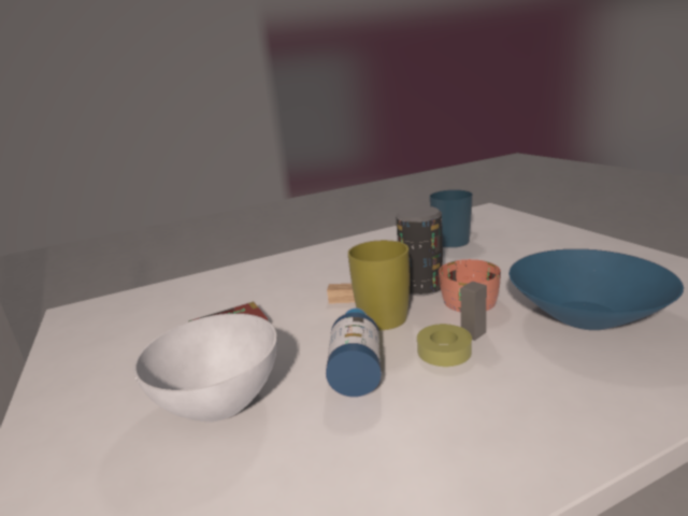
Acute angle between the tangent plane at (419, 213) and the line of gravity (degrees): 89
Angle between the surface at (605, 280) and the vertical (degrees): 48
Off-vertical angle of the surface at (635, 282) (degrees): 47
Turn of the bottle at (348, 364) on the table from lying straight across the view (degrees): 87
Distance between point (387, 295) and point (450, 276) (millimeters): 144
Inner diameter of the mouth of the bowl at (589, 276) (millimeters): 184
